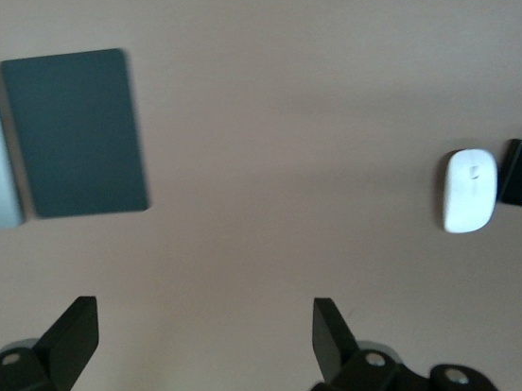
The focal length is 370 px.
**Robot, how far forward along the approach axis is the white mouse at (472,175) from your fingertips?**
approximately 29.2 cm

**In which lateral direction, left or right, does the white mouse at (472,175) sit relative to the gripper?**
right

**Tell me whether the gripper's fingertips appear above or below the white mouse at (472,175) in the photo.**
below

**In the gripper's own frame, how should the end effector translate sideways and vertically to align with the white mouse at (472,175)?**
31.3 cm right, 4.1 cm up

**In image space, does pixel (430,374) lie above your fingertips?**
no

